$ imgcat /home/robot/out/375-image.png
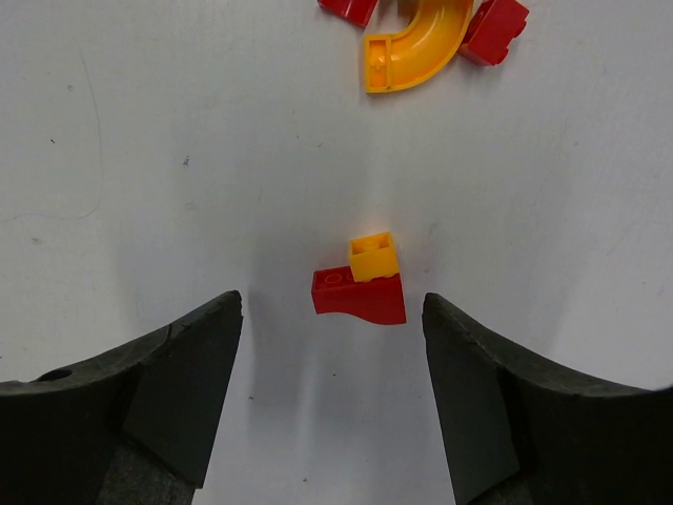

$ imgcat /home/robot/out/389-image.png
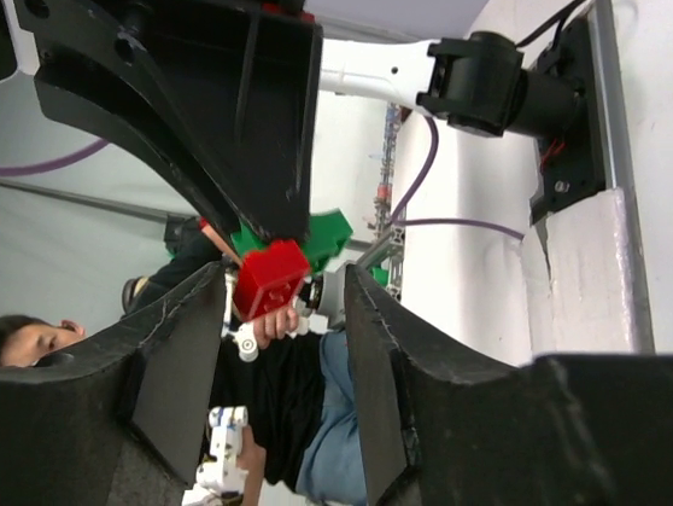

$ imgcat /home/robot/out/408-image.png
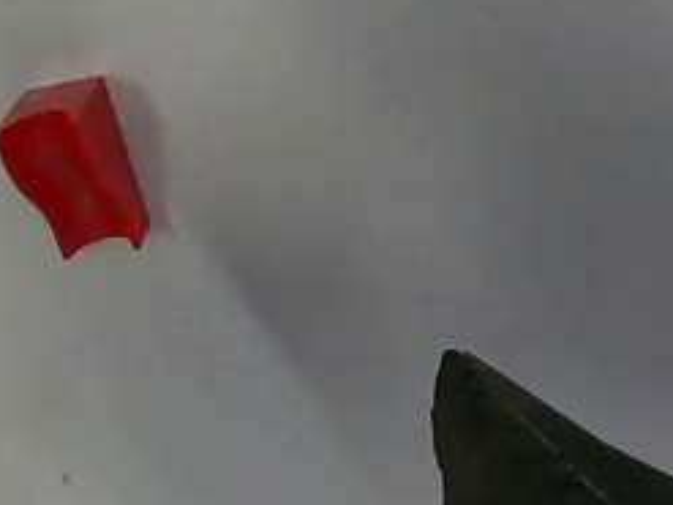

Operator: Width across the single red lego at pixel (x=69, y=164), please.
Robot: 0.021m.
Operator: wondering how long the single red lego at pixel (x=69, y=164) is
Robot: 0.031m.
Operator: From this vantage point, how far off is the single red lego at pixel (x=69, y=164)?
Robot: 0.189m.
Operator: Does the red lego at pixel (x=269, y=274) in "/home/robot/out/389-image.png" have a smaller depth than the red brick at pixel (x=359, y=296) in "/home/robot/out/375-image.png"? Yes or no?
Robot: Yes.
